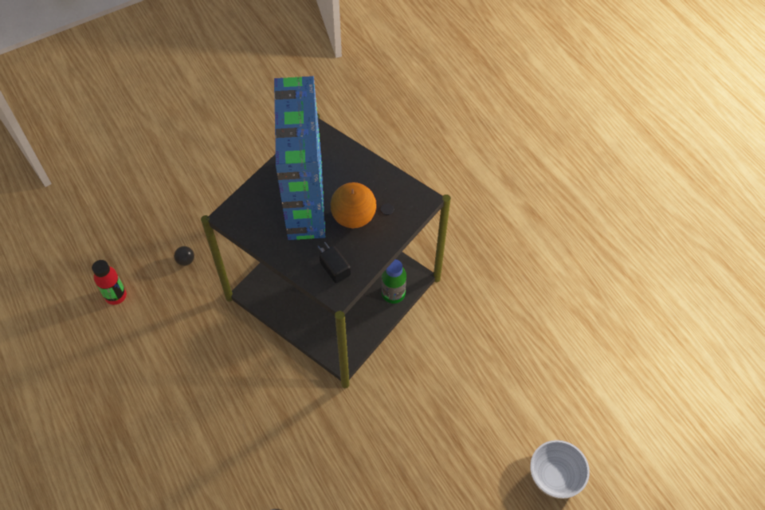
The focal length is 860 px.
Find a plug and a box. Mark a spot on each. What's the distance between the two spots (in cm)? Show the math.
Plug: pixel (334, 263), depth ≈ 135.1 cm
Box: pixel (299, 157), depth ≈ 124.1 cm
Offset across the image ≈ 16.1 cm
Depth offset = 135.1 - 124.1 = 11.0 cm
Total distance = √(offset across the image² + depth offset²) = √(16.1² + 11.0²) = 19.5 cm
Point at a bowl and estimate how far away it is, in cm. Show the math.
Position in the image: (559, 469)
Edges: (538, 448), (580, 490)
Span in the image = √((580 - 538)² + (490 - 448)²) = 59 px
Physical span ≈ 9.8 cm
Depth = focal length · physical span / span in the image = 860 · 9.8 / 59 = 142.8 cm
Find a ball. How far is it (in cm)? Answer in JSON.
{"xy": [184, 256], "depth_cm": 167.4}
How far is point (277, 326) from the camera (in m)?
1.618
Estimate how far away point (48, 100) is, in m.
1.926
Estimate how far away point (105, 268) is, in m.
1.573
